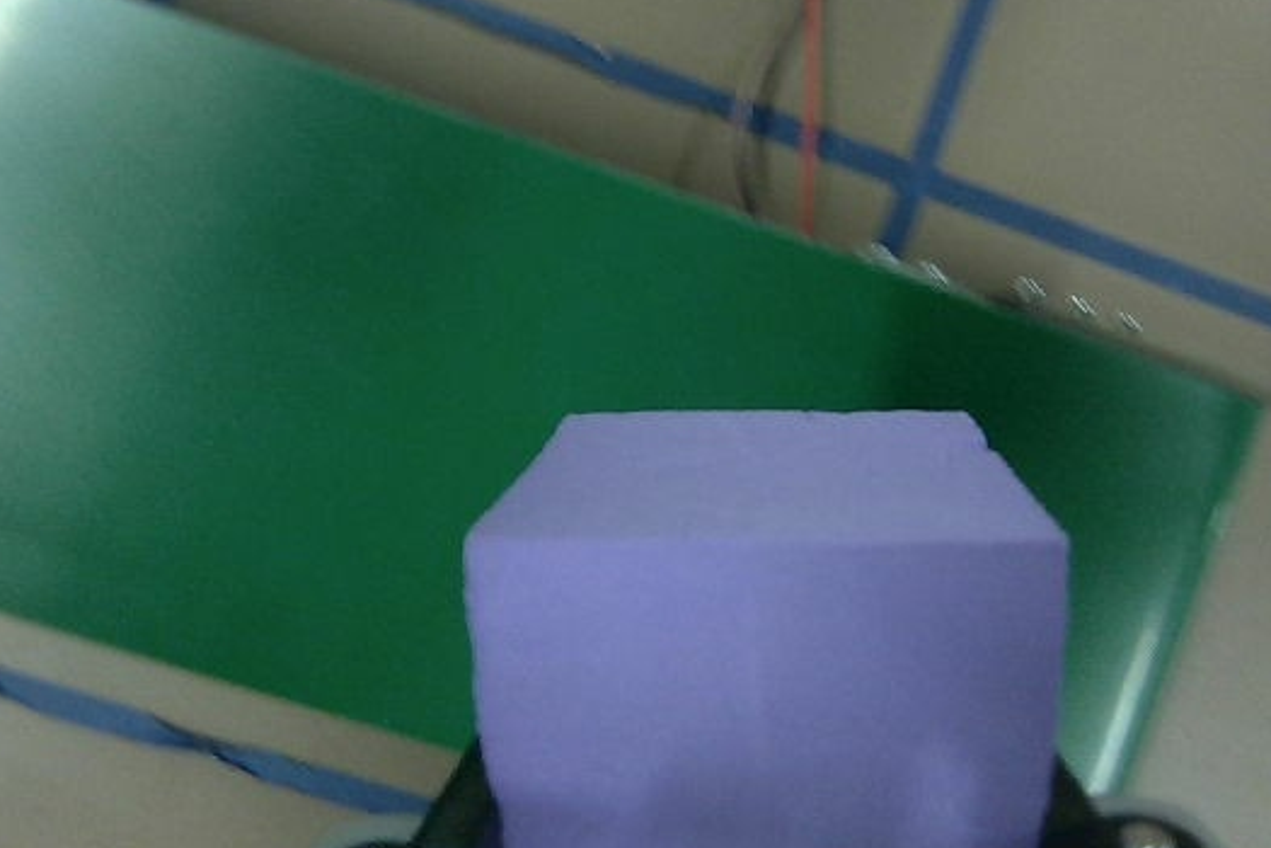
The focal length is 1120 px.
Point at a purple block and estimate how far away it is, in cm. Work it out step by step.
Location: (768, 633)
Endpoints: (478, 662), (1061, 662)
Apparent span = 1061 − 478 = 583 px
True span ≈ 6.1 cm
Depth = focal length × true span / apparent span = 1120 × 6.1 / 583 = 11.7 cm
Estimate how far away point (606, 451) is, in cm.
14.4
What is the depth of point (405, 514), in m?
0.28
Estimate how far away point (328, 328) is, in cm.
27.2
